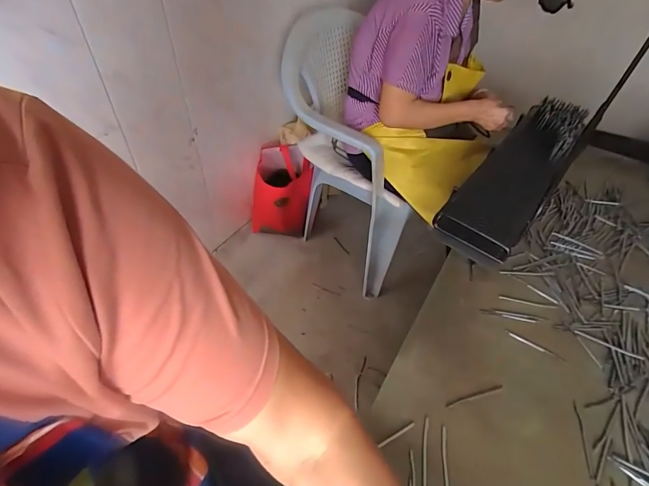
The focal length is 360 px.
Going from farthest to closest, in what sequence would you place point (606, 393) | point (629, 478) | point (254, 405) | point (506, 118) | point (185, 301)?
point (506, 118), point (606, 393), point (629, 478), point (254, 405), point (185, 301)

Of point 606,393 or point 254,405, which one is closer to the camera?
point 254,405

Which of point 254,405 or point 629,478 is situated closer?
point 254,405

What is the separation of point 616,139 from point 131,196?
4.081 ft

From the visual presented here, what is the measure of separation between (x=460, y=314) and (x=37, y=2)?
917 millimetres

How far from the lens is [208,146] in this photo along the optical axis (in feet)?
3.763

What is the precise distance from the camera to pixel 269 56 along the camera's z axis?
3.263 feet

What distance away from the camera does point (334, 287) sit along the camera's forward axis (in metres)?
1.282

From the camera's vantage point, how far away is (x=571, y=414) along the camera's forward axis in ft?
1.817

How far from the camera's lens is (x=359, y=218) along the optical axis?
58.22 inches

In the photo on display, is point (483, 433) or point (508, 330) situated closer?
point (483, 433)

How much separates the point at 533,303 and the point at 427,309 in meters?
0.206

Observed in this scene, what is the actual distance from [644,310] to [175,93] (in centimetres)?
117.0

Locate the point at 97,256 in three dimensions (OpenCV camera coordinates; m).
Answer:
(-0.105, 0.006, 0.167)

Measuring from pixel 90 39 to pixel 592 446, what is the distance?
1.088m

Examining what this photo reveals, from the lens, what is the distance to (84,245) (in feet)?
0.536

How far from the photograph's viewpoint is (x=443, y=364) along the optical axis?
0.585 metres

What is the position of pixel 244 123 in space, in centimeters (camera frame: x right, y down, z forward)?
(-25.4, -37.8, 115.0)

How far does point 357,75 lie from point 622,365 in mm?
820

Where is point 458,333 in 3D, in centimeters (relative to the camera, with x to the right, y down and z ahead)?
(22.6, 15.4, 62.0)

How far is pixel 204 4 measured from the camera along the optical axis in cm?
85.7

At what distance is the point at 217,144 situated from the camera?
1161 millimetres

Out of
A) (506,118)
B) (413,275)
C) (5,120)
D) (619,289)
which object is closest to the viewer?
(5,120)
